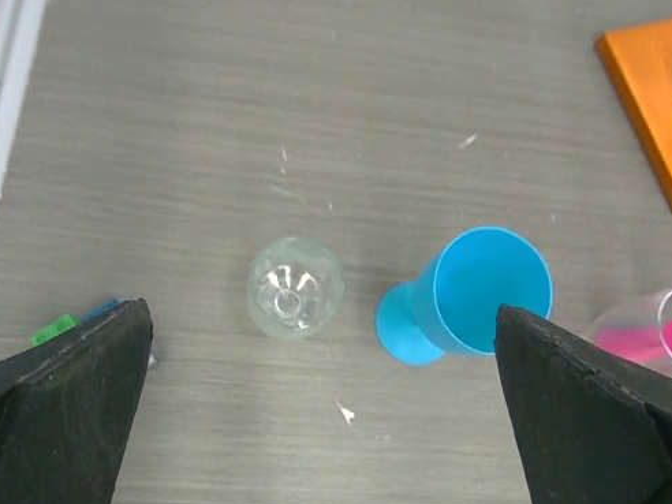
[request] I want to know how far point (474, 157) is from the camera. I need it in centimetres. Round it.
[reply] 59
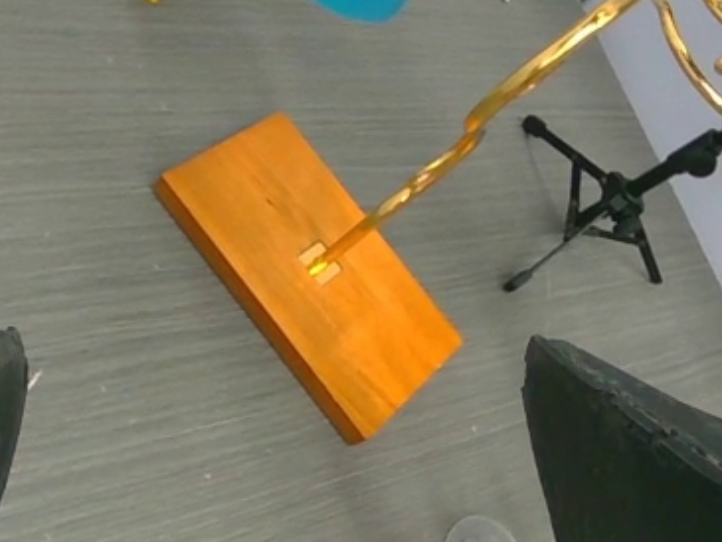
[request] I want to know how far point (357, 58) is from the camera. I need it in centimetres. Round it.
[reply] 72
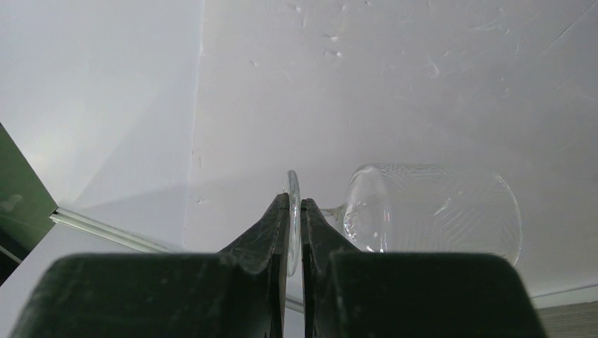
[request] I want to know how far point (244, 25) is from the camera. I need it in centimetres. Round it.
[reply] 26
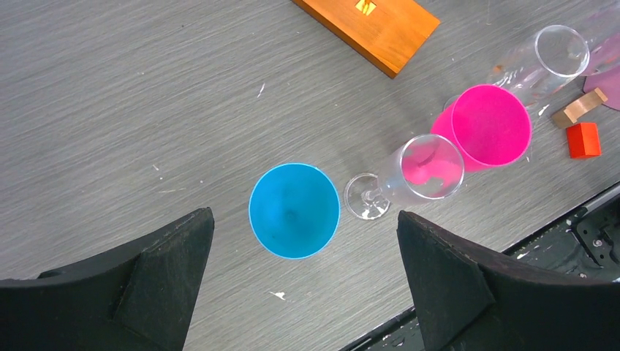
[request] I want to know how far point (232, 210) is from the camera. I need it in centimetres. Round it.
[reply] 44
